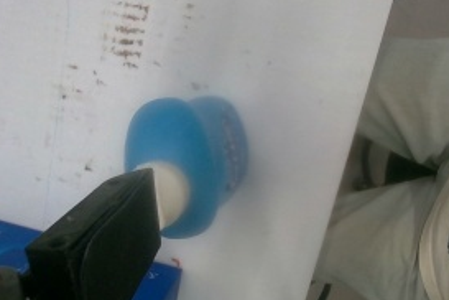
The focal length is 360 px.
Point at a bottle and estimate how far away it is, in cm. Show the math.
Location: (186, 135)
Edge pixels: (184, 100), (189, 237)
Size in pixels = sqrt((189 - 184)**2 + (237 - 100)**2) = 137 px
Physical size ~ 8.0 cm
Distance = focal length * physical size / size in pixels = 360 * 8.0 / 137 = 21.0 cm
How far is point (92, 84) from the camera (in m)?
0.36
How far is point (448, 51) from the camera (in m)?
0.45
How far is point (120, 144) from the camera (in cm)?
36.6
